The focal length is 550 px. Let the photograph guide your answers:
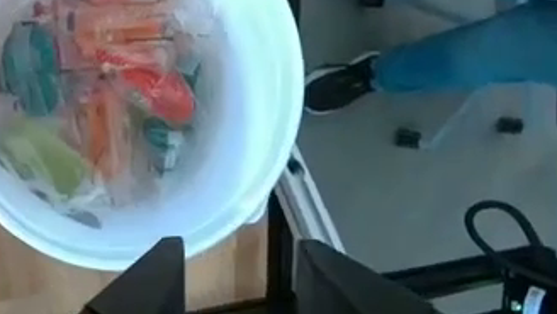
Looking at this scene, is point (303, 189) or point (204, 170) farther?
point (303, 189)

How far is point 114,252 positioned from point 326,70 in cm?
114.0

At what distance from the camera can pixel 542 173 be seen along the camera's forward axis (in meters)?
1.857

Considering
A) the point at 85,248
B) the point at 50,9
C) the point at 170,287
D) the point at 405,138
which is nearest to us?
the point at 170,287

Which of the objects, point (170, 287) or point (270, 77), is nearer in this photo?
point (170, 287)

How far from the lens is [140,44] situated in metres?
0.257

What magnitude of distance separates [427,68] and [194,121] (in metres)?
0.938

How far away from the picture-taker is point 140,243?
0.230 metres

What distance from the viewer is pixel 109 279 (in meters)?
0.331

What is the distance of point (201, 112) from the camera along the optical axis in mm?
284

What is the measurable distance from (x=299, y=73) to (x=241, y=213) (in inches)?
2.56

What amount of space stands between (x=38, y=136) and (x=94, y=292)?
0.399 ft

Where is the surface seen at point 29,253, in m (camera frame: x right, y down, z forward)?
(-0.146, 0.057, 0.303)

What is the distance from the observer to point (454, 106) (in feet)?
5.255

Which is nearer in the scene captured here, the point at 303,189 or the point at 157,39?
the point at 157,39

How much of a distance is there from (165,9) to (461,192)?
1.546m

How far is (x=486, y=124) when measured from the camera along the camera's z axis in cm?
167.7

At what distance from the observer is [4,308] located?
0.984ft

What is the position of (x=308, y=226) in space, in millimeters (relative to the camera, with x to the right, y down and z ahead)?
(17, 43, 349)

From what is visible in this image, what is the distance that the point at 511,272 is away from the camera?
1.625 feet

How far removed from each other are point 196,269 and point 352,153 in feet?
3.662

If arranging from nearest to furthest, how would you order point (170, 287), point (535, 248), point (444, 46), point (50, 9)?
point (170, 287), point (50, 9), point (535, 248), point (444, 46)

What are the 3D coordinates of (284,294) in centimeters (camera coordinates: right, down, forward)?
(0.3, 9.5, 38.5)
